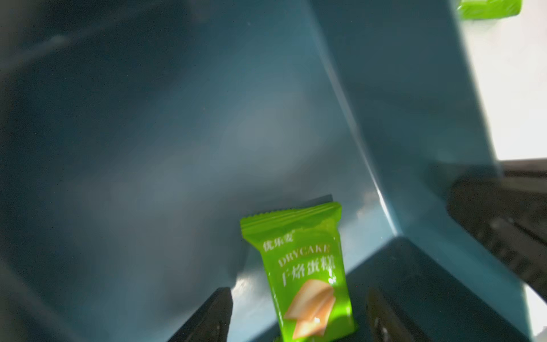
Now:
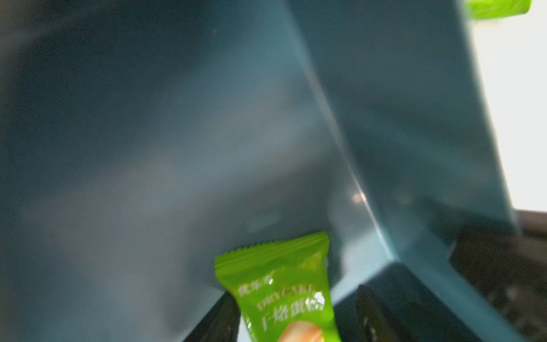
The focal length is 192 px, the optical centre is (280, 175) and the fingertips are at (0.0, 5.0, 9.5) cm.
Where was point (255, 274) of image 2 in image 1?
[277, 233]
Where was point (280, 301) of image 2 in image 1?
[298, 259]
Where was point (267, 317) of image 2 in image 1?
[286, 273]
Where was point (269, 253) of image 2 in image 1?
[288, 217]
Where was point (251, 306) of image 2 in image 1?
[273, 262]
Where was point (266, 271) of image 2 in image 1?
[287, 230]
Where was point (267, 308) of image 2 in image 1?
[287, 265]
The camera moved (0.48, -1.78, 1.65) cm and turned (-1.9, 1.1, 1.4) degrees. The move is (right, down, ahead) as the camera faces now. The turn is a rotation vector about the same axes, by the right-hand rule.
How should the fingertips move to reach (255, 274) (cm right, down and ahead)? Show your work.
Same point in image 1: (277, 233)
Lens distortion: small
Corrected for the turn = (277, 233) rotated by (1.9, -1.1, -1.4) degrees = (275, 226)
Shift in y = 226 - 274 = -48 px
Pixels from centre = 226 - 175 = 51 px
Depth = (focal length × move down - pixels from centre × move ahead) / shift = (192 × (-1.78) - 51 × 1.65) / (-48) = (-341.76 - 84.15) / (-48) = -425.91 / (-48) = 8.9 cm
Right of the camera ≈ -1.2 cm
Down from the camera ≈ 4.3 cm
From the fingertips = (right, down, depth) - fingertips = (-1.2, 4.3, 8.9) - (0.0, 5.0, 9.5) = (-1.2, -0.7, -0.6) cm
Would the fingertips close on that exact spot? yes
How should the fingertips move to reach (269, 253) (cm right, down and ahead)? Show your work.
Same point in image 1: (288, 217)
Lens distortion: small
Corrected for the turn = (288, 217) rotated by (1.9, -1.1, -1.4) degrees = (285, 210)
Shift in y = 210 - 253 = -43 px
Pixels from centre = 210 - 175 = 35 px
Depth = (focal length × move down - pixels from centre × move ahead) / shift = (192 × (-1.78) - 35 × 1.65) / (-43) = (-341.76 - 57.75) / (-43) = -399.51 / (-43) = 9.3 cm
Right of the camera ≈ -0.5 cm
Down from the camera ≈ 3.6 cm
From the fingertips = (right, down, depth) - fingertips = (-0.5, 3.6, 9.3) - (0.0, 5.0, 9.5) = (-0.5, -1.4, -0.2) cm
Would the fingertips close on that exact spot? maybe
